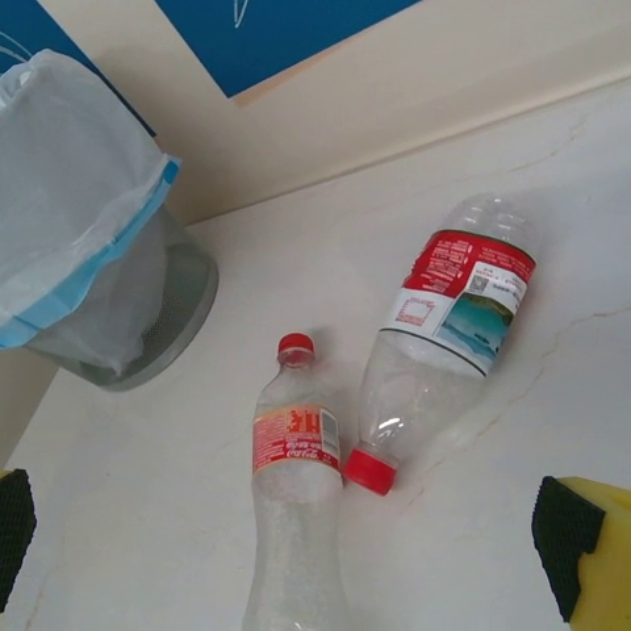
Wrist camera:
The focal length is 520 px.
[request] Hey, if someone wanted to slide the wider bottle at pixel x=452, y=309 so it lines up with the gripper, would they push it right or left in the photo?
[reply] Left.
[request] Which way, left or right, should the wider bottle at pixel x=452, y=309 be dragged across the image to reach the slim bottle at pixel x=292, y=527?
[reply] Left.
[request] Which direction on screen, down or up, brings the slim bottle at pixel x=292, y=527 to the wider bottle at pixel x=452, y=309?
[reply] Up.
